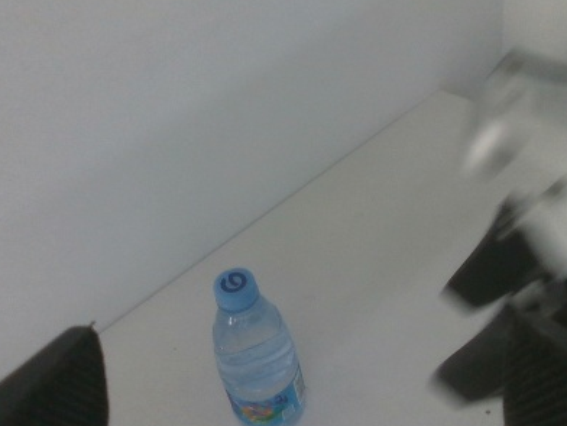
Q1. Report the point-to-point distance between the point at (123, 212) and the point at (139, 81). Report lengths in centimeters. Digits only.
A1. 13.0

Q2. Compute the depth of the point at (339, 160) in camera coordinates. Report lengths in centimeters. Digits only.
A2. 81.9

Q3. Can you tell if the point at (139, 81) is closer to the camera than the point at (447, 147)? (Y/N)
A3. Y.

Q4. Between the point at (508, 228) and the point at (321, 364), how far is it in centimeters? Digits only.
A4. 31.8

